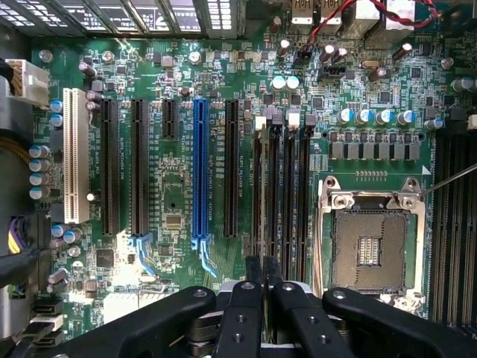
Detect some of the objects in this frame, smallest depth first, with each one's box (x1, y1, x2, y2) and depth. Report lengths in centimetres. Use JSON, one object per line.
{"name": "white PCI slot", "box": [63, 88, 90, 224], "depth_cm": 18.1}
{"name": "cylindrical capacitor", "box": [392, 43, 413, 61], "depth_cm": 18.2}
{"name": "cylindrical capacitor", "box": [277, 39, 291, 57], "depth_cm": 18.3}
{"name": "cylindrical capacitor", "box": [331, 48, 347, 63], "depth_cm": 18.3}
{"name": "cylindrical capacitor", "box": [368, 67, 387, 82], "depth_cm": 18.3}
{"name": "cylindrical capacitor", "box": [319, 45, 335, 63], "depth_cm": 18.4}
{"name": "cylindrical capacitor", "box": [78, 62, 97, 78], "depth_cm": 18.5}
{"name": "black PCIe slot", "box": [100, 98, 120, 236], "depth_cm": 18.6}
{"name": "cylindrical capacitor", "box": [29, 145, 50, 159], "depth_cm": 18.7}
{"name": "cylindrical capacitor", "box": [29, 159, 51, 172], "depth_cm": 18.7}
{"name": "cylindrical capacitor", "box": [29, 173, 51, 186], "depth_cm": 18.7}
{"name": "cylindrical capacitor", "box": [29, 186, 51, 200], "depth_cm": 18.8}
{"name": "cylindrical capacitor", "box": [285, 76, 300, 92], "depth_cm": 18.8}
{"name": "cylindrical capacitor", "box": [376, 110, 393, 125], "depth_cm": 18.9}
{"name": "cylindrical capacitor", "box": [397, 110, 414, 125], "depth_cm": 18.9}
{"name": "cylindrical capacitor", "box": [337, 108, 354, 125], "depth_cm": 18.9}
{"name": "black PCIe slot", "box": [130, 99, 149, 236], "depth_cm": 18.9}
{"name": "cylindrical capacitor", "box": [63, 227, 82, 244], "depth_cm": 19.1}
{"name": "black PCIe slot", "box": [224, 100, 239, 237], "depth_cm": 19.1}
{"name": "cylindrical capacitor", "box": [48, 268, 68, 285], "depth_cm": 19.5}

